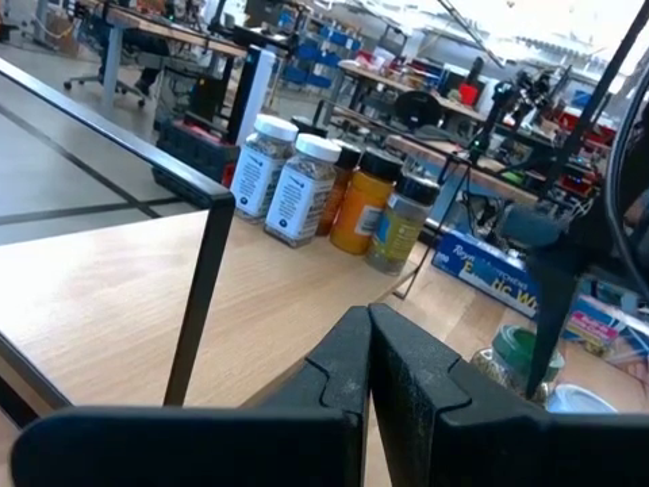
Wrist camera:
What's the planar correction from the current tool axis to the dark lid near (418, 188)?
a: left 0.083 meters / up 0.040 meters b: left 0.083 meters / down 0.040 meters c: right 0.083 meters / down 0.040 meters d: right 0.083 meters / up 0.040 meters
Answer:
c
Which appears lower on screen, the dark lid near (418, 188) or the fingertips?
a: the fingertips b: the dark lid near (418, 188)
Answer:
a
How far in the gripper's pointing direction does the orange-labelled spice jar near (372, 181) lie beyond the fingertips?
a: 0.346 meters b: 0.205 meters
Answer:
a
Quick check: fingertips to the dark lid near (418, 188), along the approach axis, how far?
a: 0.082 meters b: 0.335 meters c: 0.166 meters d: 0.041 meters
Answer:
b
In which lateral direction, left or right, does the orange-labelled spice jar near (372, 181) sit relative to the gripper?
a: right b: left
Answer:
a
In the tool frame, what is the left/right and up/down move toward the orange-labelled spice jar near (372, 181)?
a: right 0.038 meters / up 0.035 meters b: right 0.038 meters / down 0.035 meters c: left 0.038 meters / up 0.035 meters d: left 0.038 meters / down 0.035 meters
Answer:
b
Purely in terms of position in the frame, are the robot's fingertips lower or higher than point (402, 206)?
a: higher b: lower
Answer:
b
